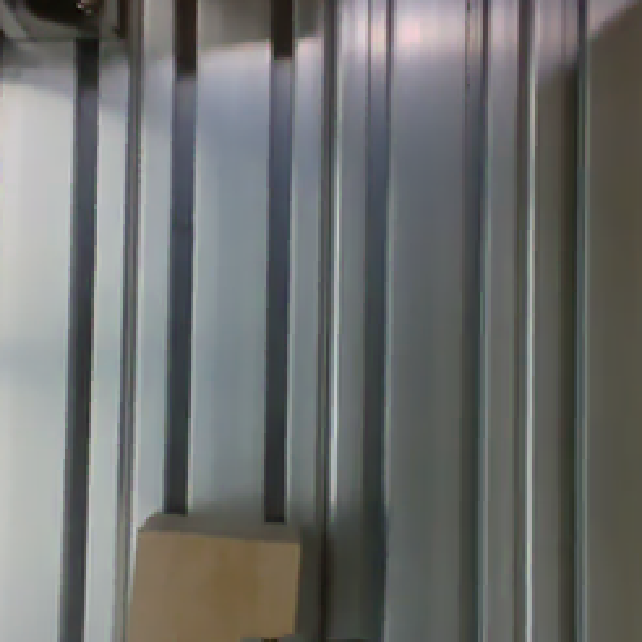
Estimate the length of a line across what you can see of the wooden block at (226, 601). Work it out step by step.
Actual size ≈ 5.8 cm
Edges: (133, 593), (296, 608)
Apparent size = √((296 − 133)² + (608 − 593)²) = 164 px
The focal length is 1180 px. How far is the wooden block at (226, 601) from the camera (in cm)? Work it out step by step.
Distance from the camera = focal length × actual size / apparent size = 1180 × 5.8 / 164 = 41.7 cm
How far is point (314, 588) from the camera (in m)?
0.471
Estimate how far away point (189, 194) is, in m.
0.479
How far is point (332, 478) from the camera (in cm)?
47.4
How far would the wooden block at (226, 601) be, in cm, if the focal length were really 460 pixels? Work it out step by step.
Distance from the camera = focal length × actual size / apparent size = 460 × 5.8 / 164 = 16.3 cm
